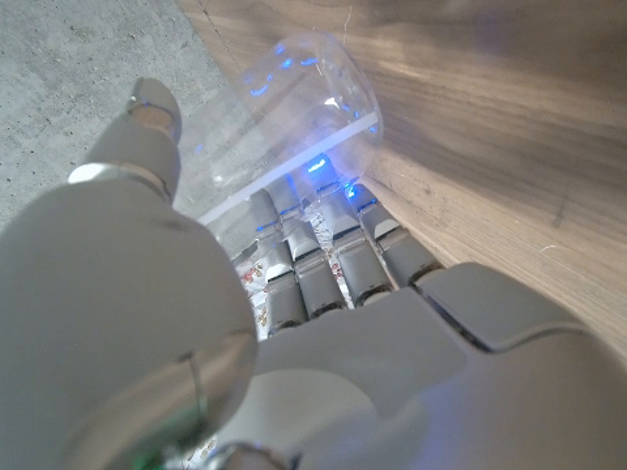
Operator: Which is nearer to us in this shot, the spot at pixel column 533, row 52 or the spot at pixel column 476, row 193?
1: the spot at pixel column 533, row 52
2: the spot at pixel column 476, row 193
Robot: 1
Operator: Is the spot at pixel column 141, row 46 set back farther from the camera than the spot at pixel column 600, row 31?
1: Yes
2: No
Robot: 1
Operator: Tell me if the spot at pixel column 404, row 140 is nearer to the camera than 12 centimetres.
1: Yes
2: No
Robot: 2
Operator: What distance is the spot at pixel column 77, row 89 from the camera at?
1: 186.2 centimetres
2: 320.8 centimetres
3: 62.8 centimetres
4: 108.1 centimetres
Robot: 3
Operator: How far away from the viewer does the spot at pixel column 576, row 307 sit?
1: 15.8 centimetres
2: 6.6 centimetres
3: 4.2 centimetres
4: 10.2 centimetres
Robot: 1
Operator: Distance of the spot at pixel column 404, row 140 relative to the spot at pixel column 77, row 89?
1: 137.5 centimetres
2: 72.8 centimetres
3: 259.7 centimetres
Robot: 2
